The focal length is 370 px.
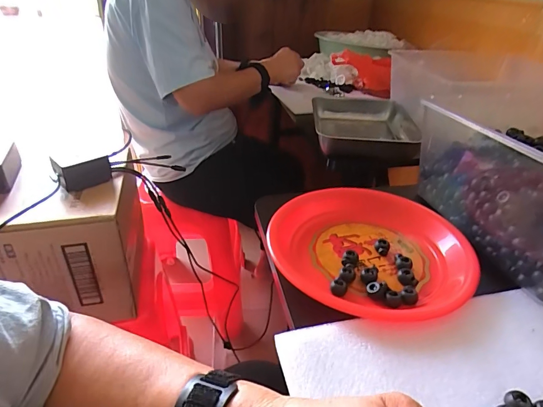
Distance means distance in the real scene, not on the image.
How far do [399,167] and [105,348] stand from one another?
1.884 feet

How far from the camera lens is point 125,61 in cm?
83.4

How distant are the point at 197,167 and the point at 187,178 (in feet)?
0.126

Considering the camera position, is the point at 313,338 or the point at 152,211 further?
the point at 152,211

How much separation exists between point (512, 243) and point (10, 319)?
0.463m

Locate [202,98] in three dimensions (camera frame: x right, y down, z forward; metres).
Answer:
(-0.153, -0.231, 0.817)

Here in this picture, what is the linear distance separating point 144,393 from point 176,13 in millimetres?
663

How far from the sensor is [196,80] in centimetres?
74.2

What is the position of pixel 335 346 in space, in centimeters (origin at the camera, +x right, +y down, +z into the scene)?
(5.6, 12.5, 32.3)

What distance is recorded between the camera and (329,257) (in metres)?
0.435

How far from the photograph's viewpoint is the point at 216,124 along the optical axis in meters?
0.927

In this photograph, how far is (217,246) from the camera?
3.638 feet

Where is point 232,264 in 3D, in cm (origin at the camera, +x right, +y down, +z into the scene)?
(-12.2, 19.3, 116.5)

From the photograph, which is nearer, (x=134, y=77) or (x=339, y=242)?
(x=339, y=242)

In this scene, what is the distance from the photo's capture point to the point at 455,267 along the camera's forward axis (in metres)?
0.393

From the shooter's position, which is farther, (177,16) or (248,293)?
(248,293)

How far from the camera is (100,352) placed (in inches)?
11.48

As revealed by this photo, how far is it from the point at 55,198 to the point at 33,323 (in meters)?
0.396

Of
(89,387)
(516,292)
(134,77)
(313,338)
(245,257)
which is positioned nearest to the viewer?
(89,387)

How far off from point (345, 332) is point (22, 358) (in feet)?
0.821

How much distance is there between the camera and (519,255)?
39.2 cm

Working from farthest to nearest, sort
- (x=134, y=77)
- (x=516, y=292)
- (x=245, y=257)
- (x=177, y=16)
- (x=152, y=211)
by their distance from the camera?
1. (x=245, y=257)
2. (x=152, y=211)
3. (x=134, y=77)
4. (x=177, y=16)
5. (x=516, y=292)

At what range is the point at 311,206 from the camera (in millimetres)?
507
